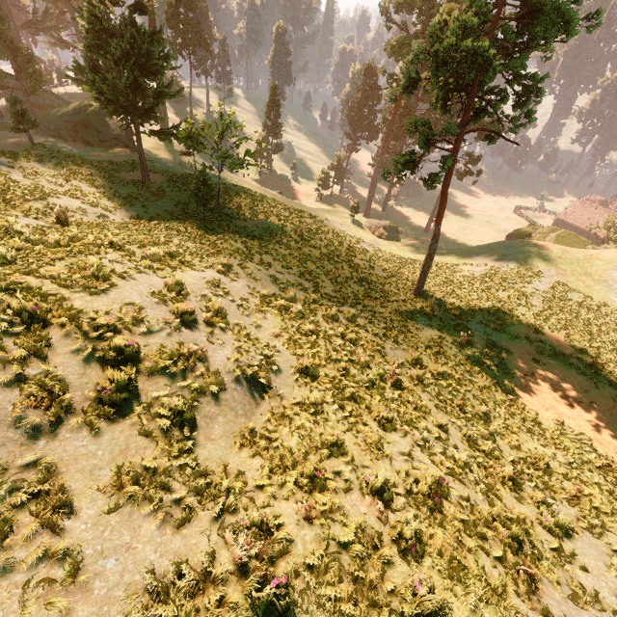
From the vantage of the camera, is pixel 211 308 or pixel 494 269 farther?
pixel 494 269

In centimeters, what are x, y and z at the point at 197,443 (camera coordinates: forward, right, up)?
(581, -210, -255)

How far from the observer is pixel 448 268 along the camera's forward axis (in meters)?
34.5

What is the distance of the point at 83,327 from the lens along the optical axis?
6.14m

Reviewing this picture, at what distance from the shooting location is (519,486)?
8.74 m

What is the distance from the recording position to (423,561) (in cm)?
512

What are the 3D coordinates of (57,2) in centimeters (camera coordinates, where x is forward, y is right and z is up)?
(5547, -4516, 5504)

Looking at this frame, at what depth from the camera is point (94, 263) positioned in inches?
312

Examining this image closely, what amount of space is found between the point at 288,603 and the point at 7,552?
3.24 m

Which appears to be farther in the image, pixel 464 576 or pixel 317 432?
pixel 317 432

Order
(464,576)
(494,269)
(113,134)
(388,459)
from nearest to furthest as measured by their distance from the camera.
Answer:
(464,576) → (388,459) → (494,269) → (113,134)

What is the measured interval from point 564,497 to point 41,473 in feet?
43.7

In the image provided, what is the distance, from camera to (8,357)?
5105mm

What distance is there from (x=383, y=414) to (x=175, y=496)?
18.8 feet

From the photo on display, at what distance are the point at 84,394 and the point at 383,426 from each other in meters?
7.06

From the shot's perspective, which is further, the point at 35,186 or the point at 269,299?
the point at 35,186

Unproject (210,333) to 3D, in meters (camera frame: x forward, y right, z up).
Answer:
(8.72, -2.77, -0.69)

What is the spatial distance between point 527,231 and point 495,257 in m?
8.61

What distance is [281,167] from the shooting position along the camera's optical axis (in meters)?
74.7

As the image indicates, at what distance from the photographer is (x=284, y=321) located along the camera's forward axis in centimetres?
1177

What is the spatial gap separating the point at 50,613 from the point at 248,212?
90.8 ft

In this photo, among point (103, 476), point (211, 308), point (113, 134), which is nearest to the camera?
point (103, 476)

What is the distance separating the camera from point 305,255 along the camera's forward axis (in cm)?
2208
